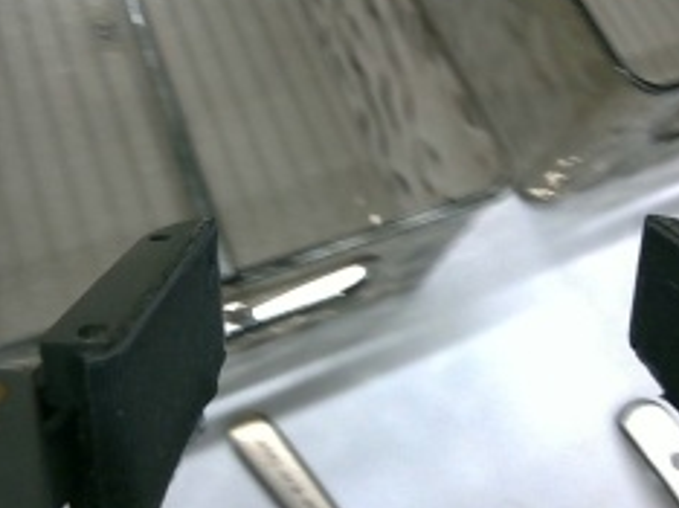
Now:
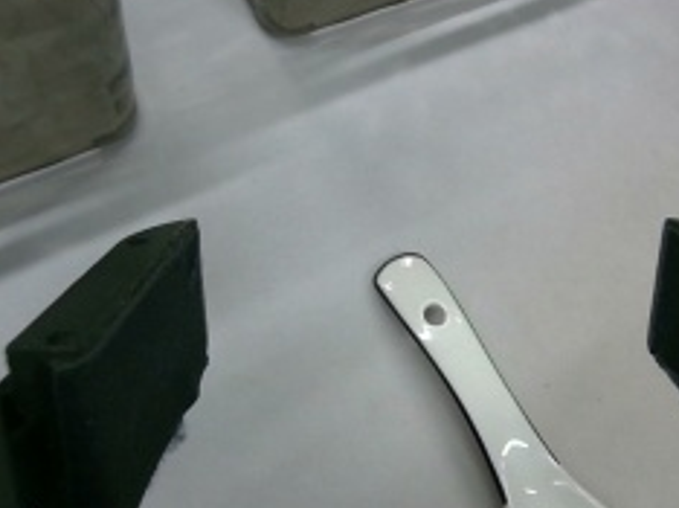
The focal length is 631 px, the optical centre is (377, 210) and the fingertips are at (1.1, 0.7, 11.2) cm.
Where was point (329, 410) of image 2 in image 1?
out of view
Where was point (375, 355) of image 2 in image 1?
[623, 490]
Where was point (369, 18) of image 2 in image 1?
[604, 188]
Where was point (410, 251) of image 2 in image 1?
[649, 397]
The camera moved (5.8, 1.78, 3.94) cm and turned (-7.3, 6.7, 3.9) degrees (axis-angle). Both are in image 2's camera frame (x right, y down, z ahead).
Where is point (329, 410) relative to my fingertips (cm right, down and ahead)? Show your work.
Same point in image 1: out of view, so can't triangulate
Depth ≈ 16.5 cm
Right of the camera = (x − centre x) × depth ÷ focal length = (329 − 377) × 16.5 ÷ 631 = -1.3 cm
Down from the camera = (y − centre y) × depth ÷ focal length = (410 − 210) × 16.5 ÷ 631 = 5.2 cm
From the fingertips = (right, down, depth) − fingertips = (-1.3, 5.2, 16.5) − (1.1, 0.7, 11.2) = (-2.4, 4.5, 5.3) cm
Between the fingers? no
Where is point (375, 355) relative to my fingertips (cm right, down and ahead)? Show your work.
Same point in image 1: (623, 490)
Lens distortion: small
Without the rotation = (623, 490) rotated by (7.3, -6.7, -3.9) degrees = (547, 377)
Shift in x = 547 − 375 = 172 px
Pixels from centre = 547 − 377 = 170 px
Depth = (focal length × move right − pixels from centre × move ahead) ÷ shift = (631 × 5.8 − 170 × 3.94) ÷ 172 = (3659.8 − 669.8) ÷ 172 = 2990 ÷ 172 = 17.4 cm
Right of the camera = (x − centre x) × depth ÷ focal length = (375 − 377) × 17.4 ÷ 631 = -0.1 cm
Down from the camera = (y − centre y) × depth ÷ focal length = (355 − 210) × 17.4 ÷ 631 = 4.0 cm
From the fingertips = (right, down, depth) − fingertips = (-0.1, 4.0, 17.4) − (1.1, 0.7, 11.2) = (-1.2, 3.3, 6.2) cm
Between the fingers? no
